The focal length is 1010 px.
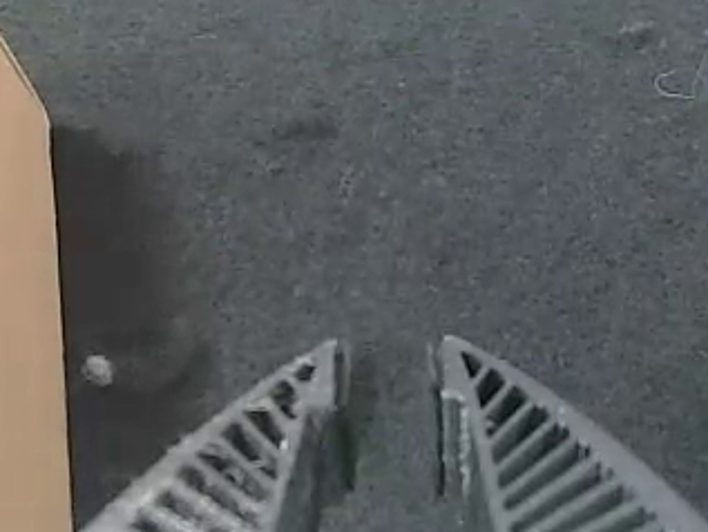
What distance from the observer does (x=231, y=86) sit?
0.275 metres

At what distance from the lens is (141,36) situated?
291 millimetres

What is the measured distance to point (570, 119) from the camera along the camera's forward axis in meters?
0.248

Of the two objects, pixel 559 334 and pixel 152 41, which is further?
pixel 152 41

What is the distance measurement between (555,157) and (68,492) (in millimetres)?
132

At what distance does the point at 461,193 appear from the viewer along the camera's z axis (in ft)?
0.793

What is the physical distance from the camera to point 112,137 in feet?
0.892

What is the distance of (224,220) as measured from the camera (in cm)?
25.0

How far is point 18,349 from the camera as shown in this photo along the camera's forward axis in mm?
205

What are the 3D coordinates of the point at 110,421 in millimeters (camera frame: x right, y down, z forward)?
(-52, 33, 226)

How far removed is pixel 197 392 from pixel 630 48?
13.8 cm

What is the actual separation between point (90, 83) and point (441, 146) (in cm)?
10.1

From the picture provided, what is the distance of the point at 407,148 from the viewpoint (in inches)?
9.93

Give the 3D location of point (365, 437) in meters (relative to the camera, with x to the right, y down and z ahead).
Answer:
(0.002, 0.036, 0.213)

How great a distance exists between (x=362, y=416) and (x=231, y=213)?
65mm

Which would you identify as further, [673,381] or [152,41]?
[152,41]

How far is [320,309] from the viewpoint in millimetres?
231

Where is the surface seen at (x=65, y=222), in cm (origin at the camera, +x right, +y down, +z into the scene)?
(-7.1, -1.1, 25.9)

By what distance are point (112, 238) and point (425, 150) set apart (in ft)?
0.260

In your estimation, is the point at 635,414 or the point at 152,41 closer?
the point at 635,414

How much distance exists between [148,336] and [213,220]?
0.109ft
